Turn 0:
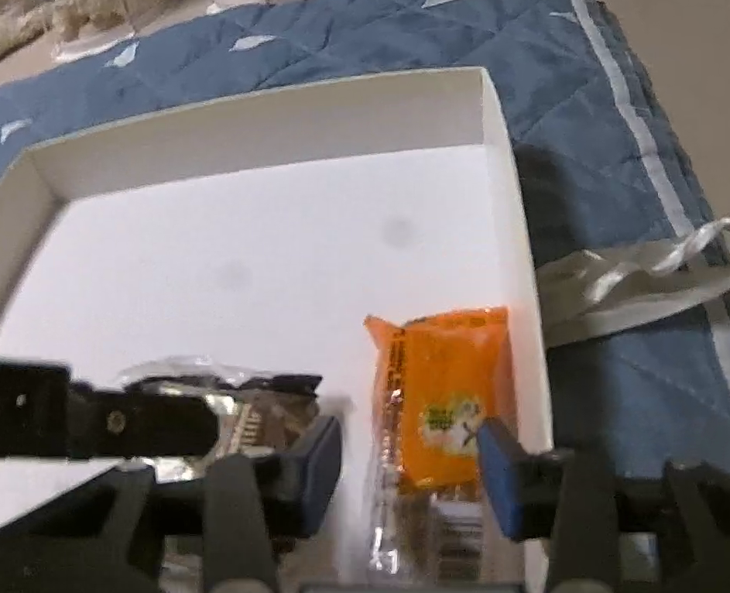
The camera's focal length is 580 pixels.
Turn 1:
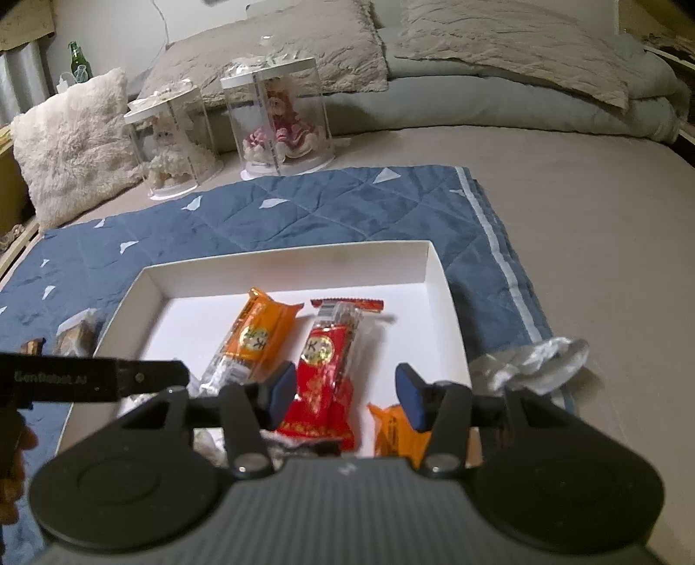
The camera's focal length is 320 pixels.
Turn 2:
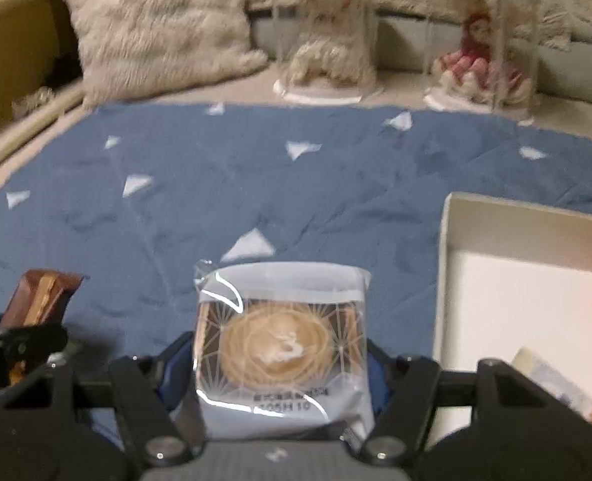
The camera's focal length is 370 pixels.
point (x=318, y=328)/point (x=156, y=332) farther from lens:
point (x=156, y=332)
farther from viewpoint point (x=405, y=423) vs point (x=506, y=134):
point (x=506, y=134)
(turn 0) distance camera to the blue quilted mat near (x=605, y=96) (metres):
0.337
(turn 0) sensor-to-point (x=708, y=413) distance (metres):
0.193
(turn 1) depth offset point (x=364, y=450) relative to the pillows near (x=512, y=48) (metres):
-0.348
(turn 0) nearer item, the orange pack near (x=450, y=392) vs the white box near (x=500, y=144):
orange pack
